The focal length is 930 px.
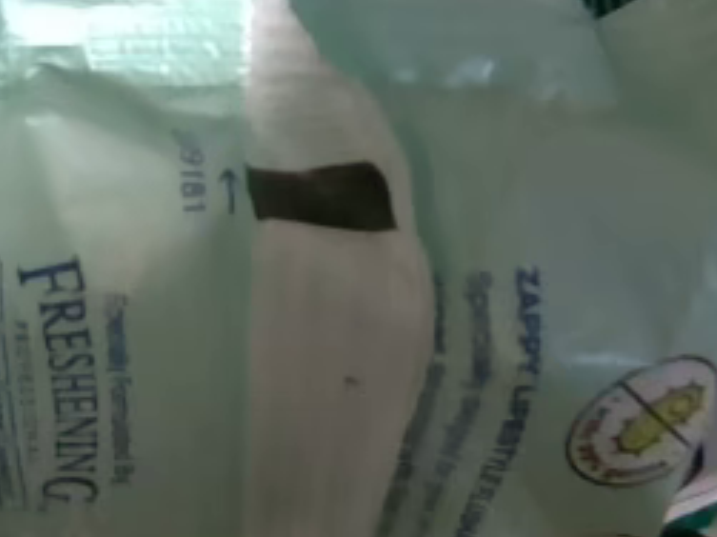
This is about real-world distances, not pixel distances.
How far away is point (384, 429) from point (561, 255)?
0.062 ft

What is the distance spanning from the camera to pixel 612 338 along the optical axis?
73 millimetres

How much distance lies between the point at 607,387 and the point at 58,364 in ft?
0.14

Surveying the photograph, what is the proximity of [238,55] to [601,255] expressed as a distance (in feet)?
0.10

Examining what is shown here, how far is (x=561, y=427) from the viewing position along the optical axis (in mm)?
75

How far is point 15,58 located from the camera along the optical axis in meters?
0.07

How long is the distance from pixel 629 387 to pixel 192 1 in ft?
0.15

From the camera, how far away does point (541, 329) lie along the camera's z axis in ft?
0.23

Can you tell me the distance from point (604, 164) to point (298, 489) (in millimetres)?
35

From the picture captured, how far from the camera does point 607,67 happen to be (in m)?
0.08

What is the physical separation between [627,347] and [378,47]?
30mm

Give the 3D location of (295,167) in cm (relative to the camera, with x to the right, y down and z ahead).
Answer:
(-0.5, -0.7, 6.7)

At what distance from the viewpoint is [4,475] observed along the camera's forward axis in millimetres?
69

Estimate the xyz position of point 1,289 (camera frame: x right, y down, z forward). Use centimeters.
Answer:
(-2.5, 0.2, 6.3)

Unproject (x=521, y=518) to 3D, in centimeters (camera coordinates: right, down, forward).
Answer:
(1.3, 2.1, 8.0)

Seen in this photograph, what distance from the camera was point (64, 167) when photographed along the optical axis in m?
0.06

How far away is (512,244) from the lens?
2.79 inches

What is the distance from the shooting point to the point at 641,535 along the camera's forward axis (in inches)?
3.28
